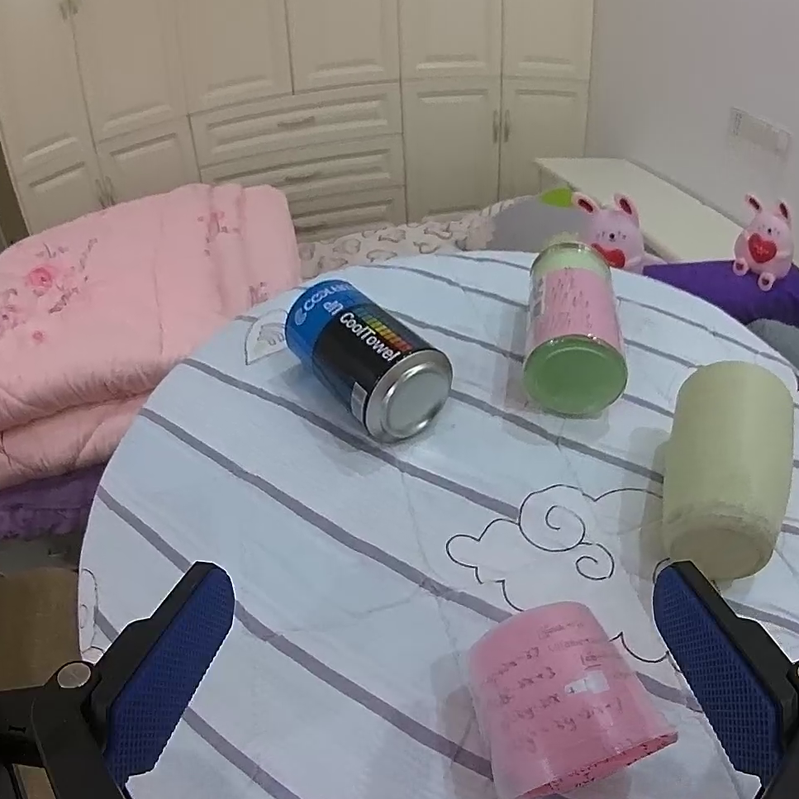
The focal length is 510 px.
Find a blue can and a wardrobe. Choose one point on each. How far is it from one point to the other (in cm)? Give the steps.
Blue can: pixel (368, 372), depth: about 28.5 cm
Wardrobe: pixel (286, 42), depth: about 137.6 cm
Offset across the image: about 140.0 cm
Depth offset = 137.6 - 28.5 = 109.1 cm
Distance = sqrt(offset across the image^2 + depth offset^2) = sqrt(140.0^2 + 109.1^2) = 177.5 cm
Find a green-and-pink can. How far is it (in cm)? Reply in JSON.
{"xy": [572, 342], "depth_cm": 29.5}
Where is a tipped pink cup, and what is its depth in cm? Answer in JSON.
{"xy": [563, 710], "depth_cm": 14.8}
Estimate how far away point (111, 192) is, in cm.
152.1
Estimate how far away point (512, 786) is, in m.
0.142
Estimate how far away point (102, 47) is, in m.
1.133
